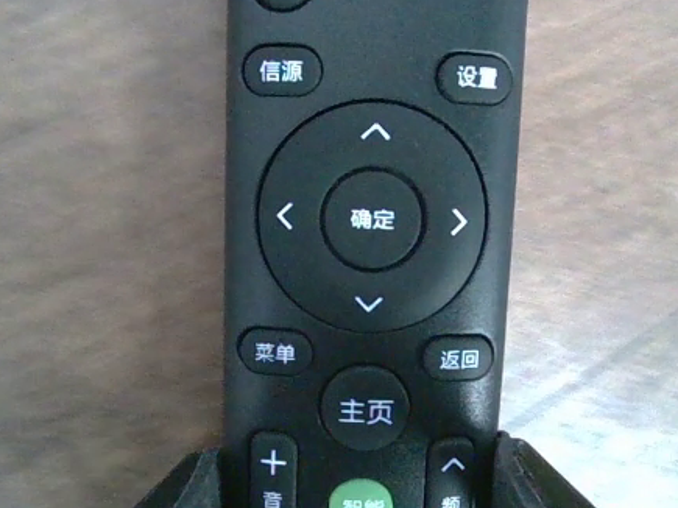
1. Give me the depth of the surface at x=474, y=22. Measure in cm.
Approx. 7.6 centimetres.
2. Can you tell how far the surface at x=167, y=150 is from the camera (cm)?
Approx. 9.2 centimetres.
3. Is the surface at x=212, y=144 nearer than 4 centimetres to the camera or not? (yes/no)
No.
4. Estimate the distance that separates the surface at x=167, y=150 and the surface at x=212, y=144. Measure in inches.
Approx. 0.3 inches.
